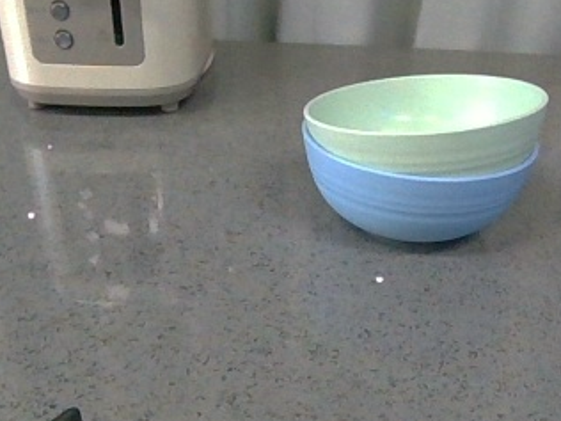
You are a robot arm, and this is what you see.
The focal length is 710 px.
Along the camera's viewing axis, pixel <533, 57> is 31 in out.
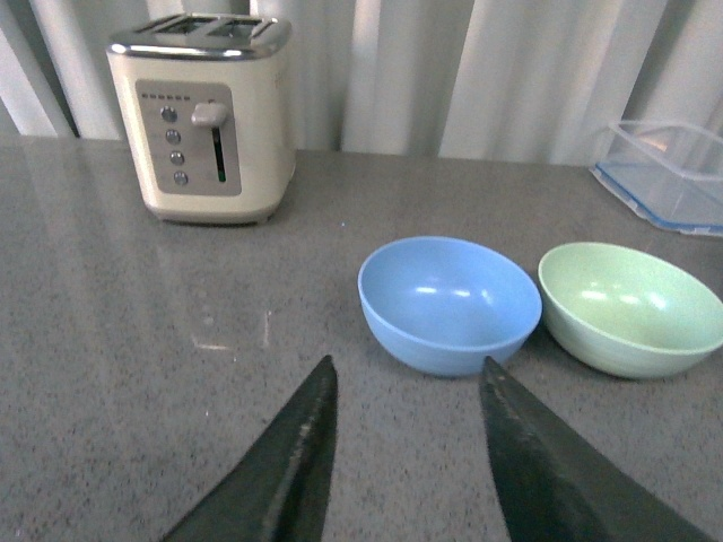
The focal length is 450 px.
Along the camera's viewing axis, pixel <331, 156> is 28 in out.
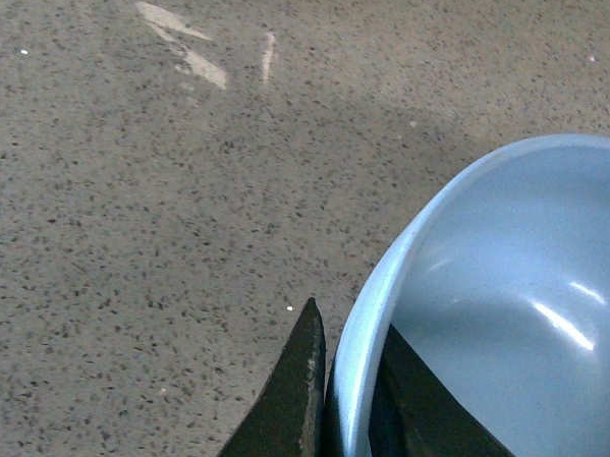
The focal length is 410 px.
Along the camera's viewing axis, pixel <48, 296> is 6 in out.
